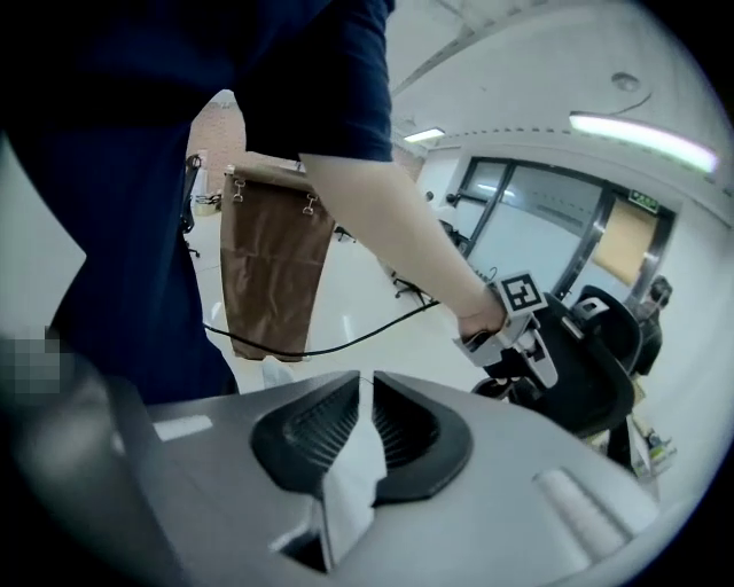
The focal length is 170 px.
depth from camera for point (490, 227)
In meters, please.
2.48 m
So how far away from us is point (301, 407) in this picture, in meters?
0.06 m
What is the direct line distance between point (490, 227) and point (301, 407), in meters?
3.37 m
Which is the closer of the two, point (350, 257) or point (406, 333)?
point (406, 333)
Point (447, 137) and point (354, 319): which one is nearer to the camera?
point (354, 319)
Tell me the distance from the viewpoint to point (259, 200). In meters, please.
0.43 m
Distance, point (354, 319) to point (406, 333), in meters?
0.55 m
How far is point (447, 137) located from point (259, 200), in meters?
4.41 m
